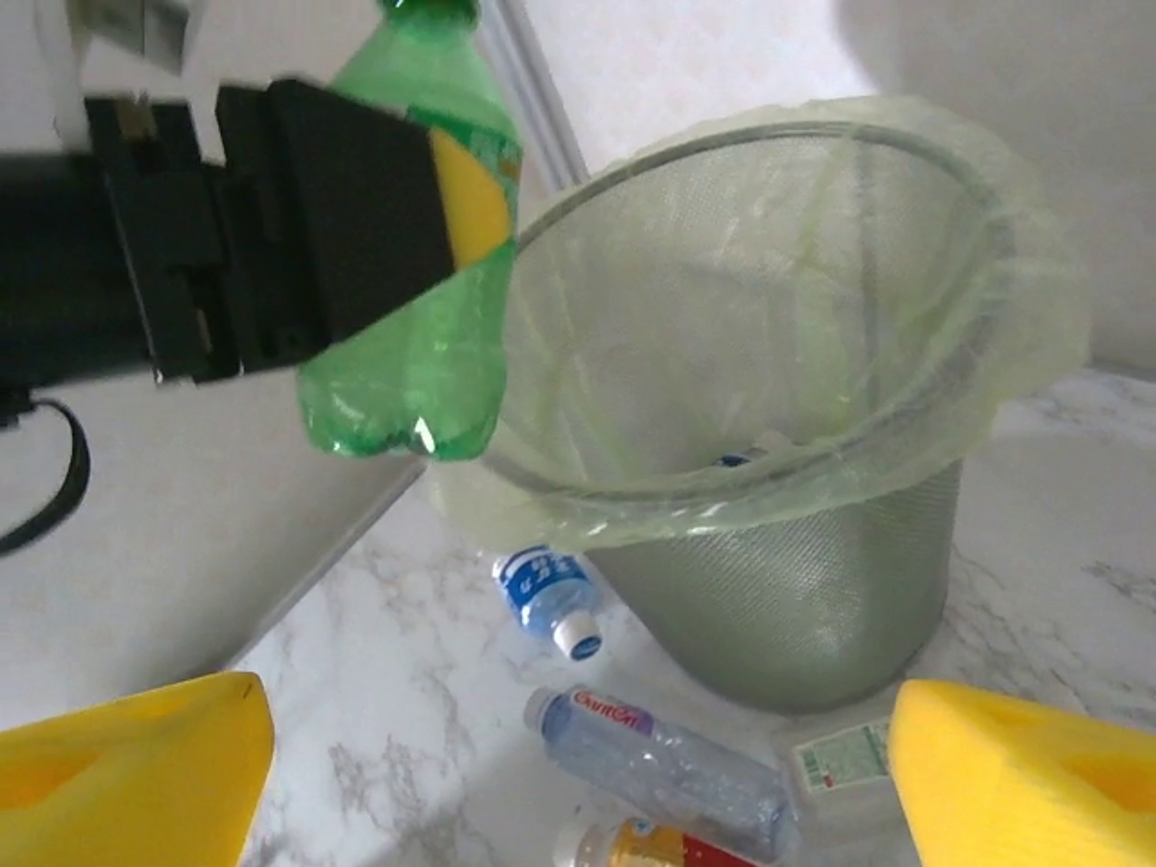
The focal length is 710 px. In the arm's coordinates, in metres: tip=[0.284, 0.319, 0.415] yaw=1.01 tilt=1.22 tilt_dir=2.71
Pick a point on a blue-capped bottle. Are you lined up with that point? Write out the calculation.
Blue-capped bottle: at (551, 595)
Spot straight below the gripper: below the image
Gap right in the image ≈ -0.142 m
Gap up in the image ≈ 0.245 m
Image right, in the arm's axes = (cos(yaw), sin(yaw)) = (cos(1.01), sin(1.01)) = (0.532, 0.847)
Image up, in the arm's axes = (-sin(yaw), cos(yaw)) = (-0.847, 0.532)
Move = gap right × image right + gap up × image up = -0.142 × (0.532, 0.847) + 0.245 × (-0.847, 0.532) = (-0.283, 0.010) m
Target = tip + move = (0.284, 0.319) + (-0.283, 0.010) = (0.001, 0.329) m
Length of the move = √((-0.283)² + 0.010²) = 0.283 m
Lined up (within 0.02 m)? 0.283 ≥ 0.02, so no
